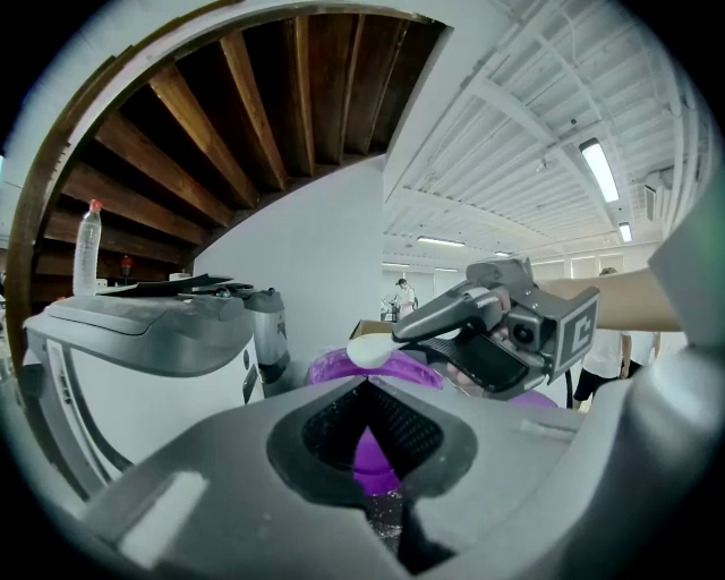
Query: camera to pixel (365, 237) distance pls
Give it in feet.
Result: 4.8 feet.
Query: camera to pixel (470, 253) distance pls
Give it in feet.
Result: 13.8 feet.
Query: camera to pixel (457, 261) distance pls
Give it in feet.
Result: 15.4 feet.
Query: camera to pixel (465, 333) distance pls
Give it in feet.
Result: 0.5 feet.
